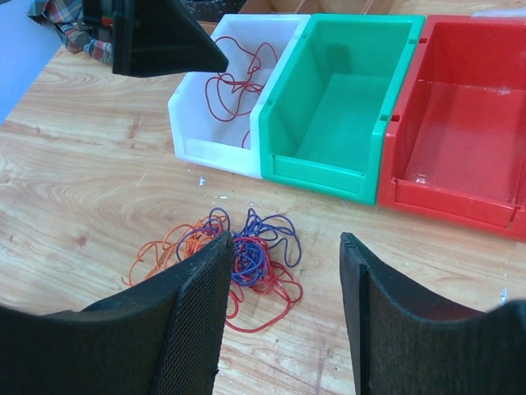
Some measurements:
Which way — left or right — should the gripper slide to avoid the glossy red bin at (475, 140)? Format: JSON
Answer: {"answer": "left"}
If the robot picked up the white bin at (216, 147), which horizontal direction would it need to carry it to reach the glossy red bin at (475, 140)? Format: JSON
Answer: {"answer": "right"}
